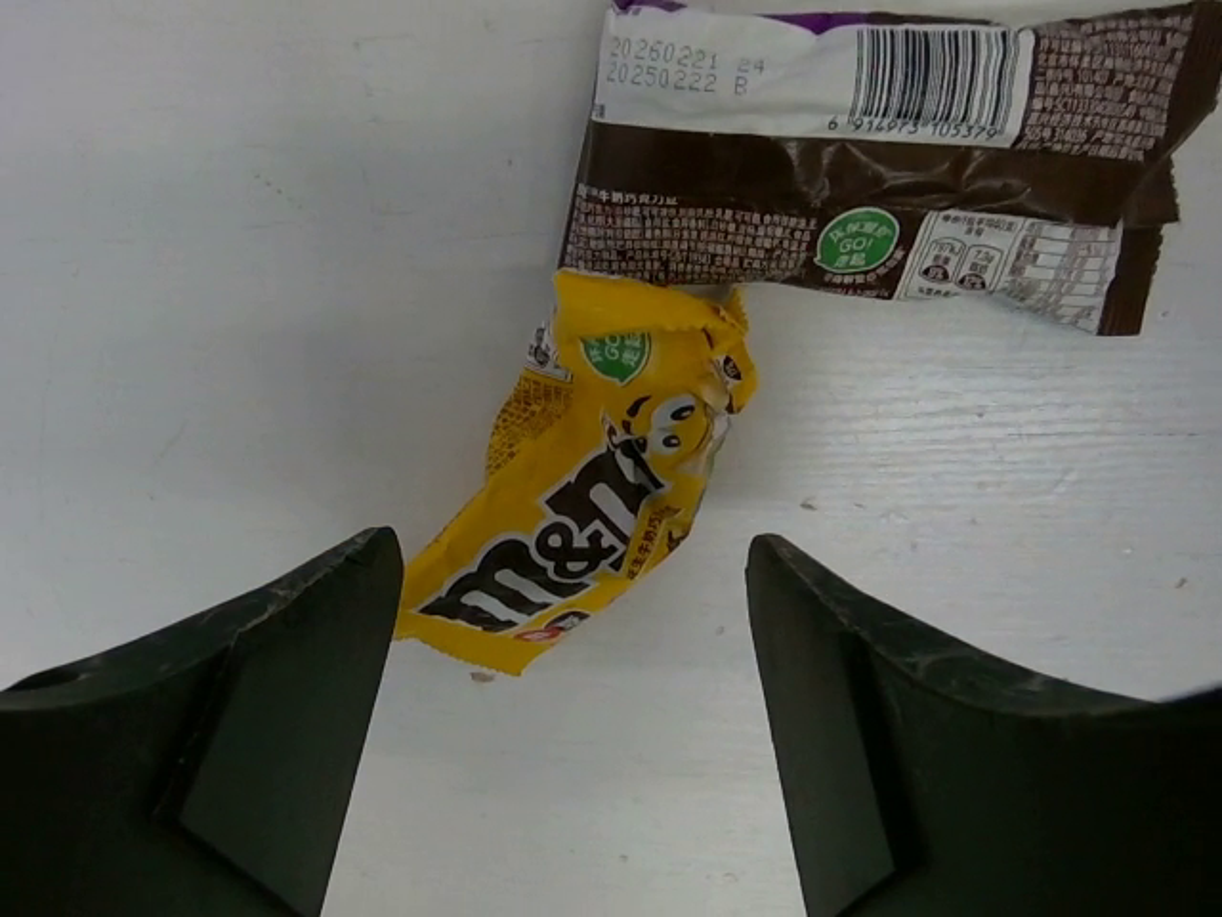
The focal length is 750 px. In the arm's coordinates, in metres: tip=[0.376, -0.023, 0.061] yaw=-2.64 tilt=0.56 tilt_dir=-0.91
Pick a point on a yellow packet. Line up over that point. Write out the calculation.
Yellow packet: pixel (592, 507)
Spot straight below the gripper: (580, 518)
Gap right in the picture ≈ 0.003 m
Gap up in the picture ≈ 0.003 m
Picture right, in the arm's axes = (cos(yaw), sin(yaw)) = (cos(-2.64), sin(-2.64)) = (-0.877, -0.481)
Picture up, in the arm's axes = (-sin(yaw), cos(yaw)) = (0.481, -0.877)
Move = gap right * picture right + gap up * picture up = 0.003 * (-0.877, -0.481) + 0.003 * (0.481, -0.877) = (-0.001, -0.004) m
Goal = tip + move = (0.376, -0.023) + (-0.001, -0.004) = (0.375, -0.027) m
Length of the move = sqrt((-0.001)^2 + (-0.004)^2) = 0.004 m
Lined up already (within 0.02 m)? 0.004 < 0.02, so yes
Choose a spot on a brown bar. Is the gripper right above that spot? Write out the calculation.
Brown bar: pixel (841, 153)
Spot straight below the gripper: (580, 518)
Gap right in the picture ≈ 0.049 m
Gap up in the picture ≈ 0.075 m
Picture right, in the arm's axes = (cos(yaw), sin(yaw)) = (cos(-2.64), sin(-2.64)) = (-0.877, -0.481)
Picture up, in the arm's axes = (-sin(yaw), cos(yaw)) = (0.481, -0.877)
Move = gap right * picture right + gap up * picture up = 0.049 * (-0.877, -0.481) + 0.075 * (0.481, -0.877) = (-0.007, -0.089) m
Goal = tip + move = (0.376, -0.023) + (-0.007, -0.089) = (0.369, -0.112) m
Length of the move = sqrt((-0.007)^2 + (-0.089)^2) = 0.089 m
Lined up (within 0.02 m)? 0.089 >= 0.02, so no
